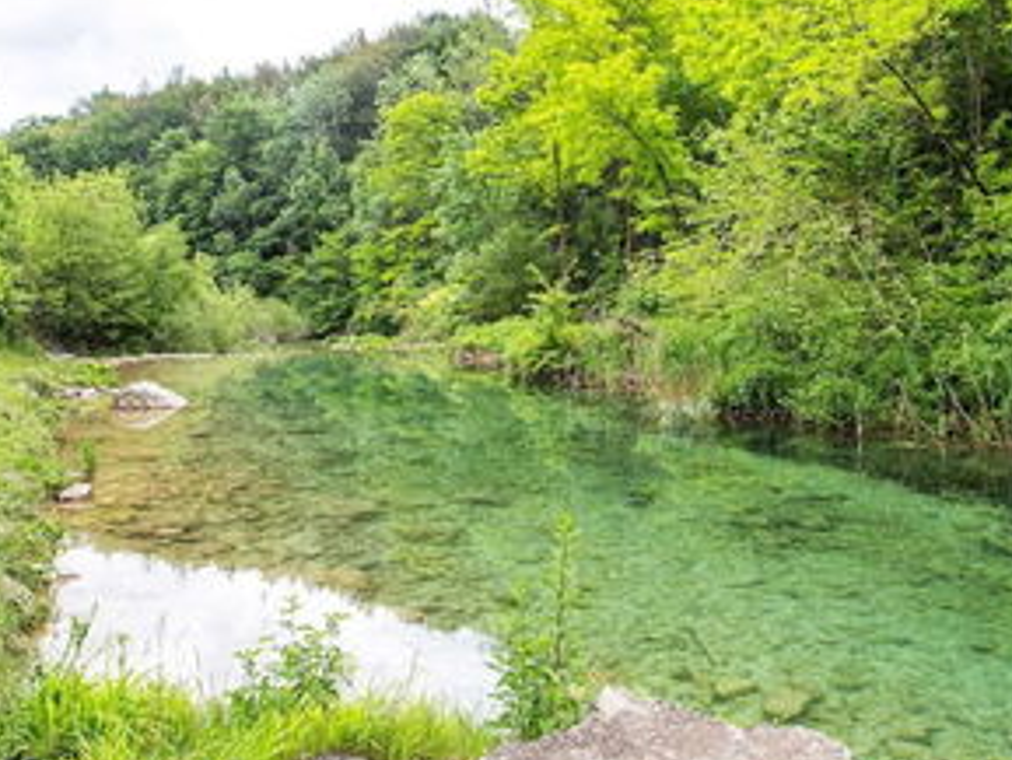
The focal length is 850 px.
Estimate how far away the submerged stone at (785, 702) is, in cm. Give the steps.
Edge pixels: (763, 704), (813, 704)
Physical size ≈ 33.2 cm
Size in the image = 813 - 763 = 50 px
Depth = focal length × physical size / size in the image = 850 × 33.2 / 50 = 564.4 cm
